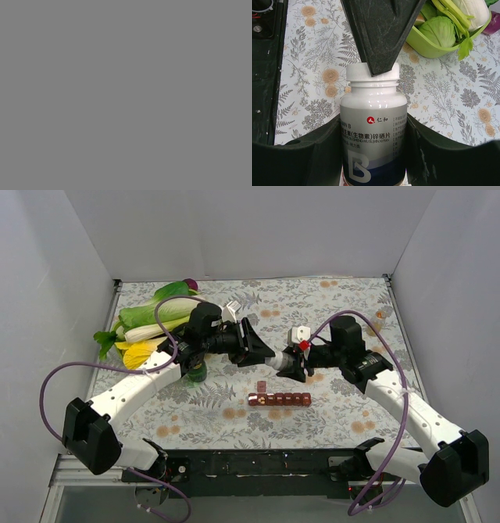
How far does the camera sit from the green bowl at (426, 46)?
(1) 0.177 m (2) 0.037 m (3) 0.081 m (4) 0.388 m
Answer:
4
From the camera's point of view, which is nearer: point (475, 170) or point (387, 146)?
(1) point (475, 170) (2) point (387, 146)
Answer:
1
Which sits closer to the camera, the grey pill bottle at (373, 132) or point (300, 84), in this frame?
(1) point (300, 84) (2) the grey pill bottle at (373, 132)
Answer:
2
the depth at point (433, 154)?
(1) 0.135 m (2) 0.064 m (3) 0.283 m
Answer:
2
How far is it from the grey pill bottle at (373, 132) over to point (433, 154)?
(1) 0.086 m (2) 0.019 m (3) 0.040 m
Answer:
3
